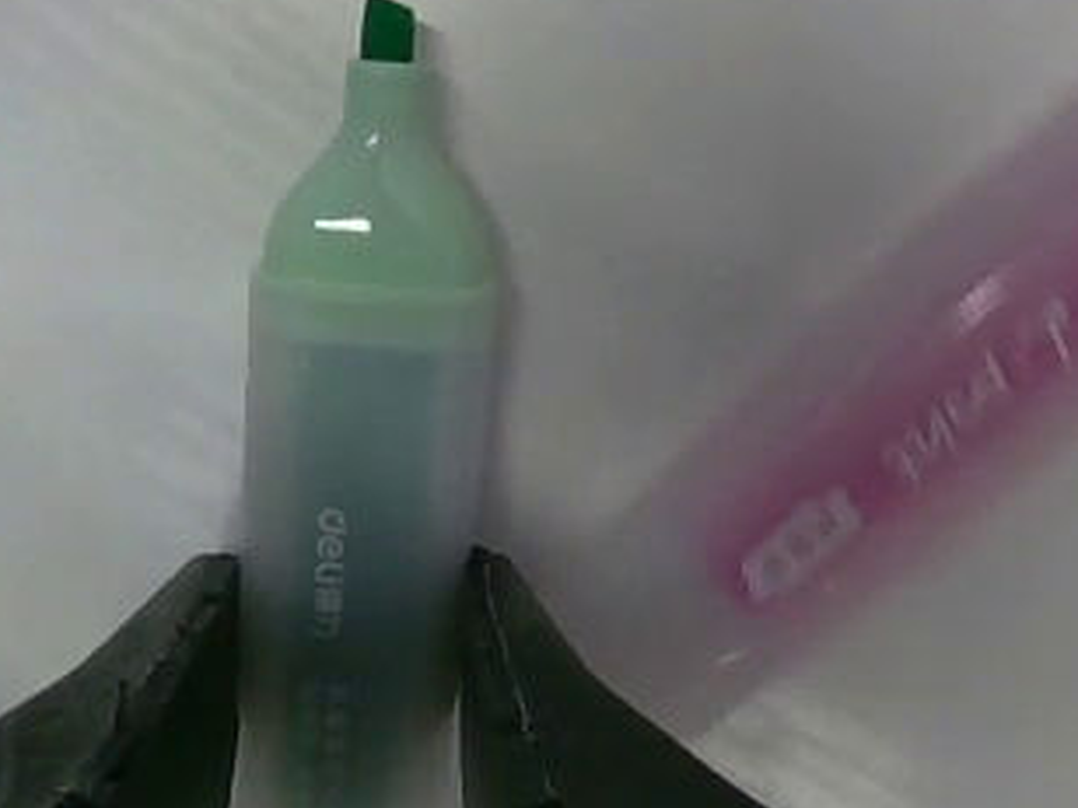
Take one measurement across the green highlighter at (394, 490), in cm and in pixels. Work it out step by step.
Real size ≈ 2.4 cm
Endpoints: (246, 474), (476, 499)
Size in pixels = sqrt((476 - 246)^2 + (499 - 474)^2) = 231 px
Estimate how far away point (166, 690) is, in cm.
10.3
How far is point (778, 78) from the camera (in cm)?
13.1
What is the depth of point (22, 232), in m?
0.14
